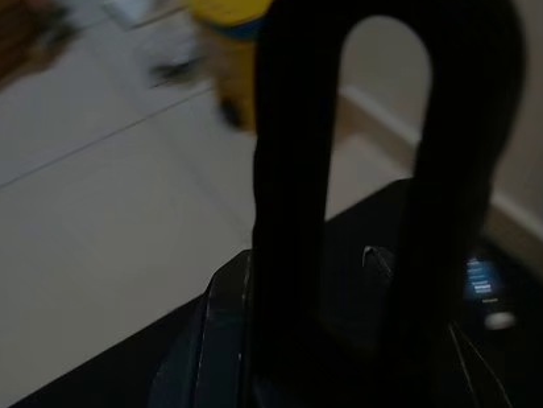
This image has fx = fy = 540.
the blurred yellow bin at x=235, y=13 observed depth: 35.0 inches
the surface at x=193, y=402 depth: 2.6 inches
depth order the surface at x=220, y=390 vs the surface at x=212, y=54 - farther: The surface at x=212, y=54
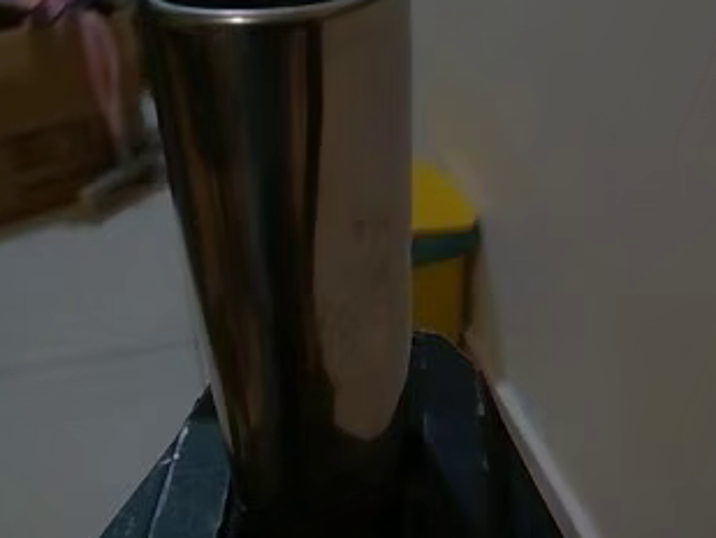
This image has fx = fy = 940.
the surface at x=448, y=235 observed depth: 38.1 inches
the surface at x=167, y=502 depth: 3.0 inches
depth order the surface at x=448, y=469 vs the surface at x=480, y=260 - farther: The surface at x=480, y=260
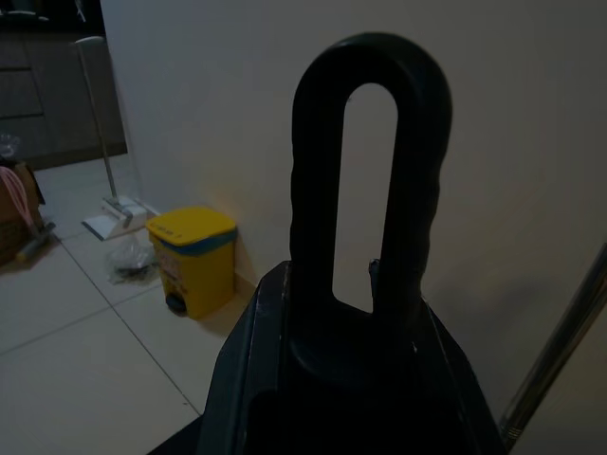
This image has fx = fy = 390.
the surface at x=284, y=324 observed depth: 2.8 inches
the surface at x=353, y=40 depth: 2.6 inches
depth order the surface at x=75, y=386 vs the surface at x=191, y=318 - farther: The surface at x=191, y=318
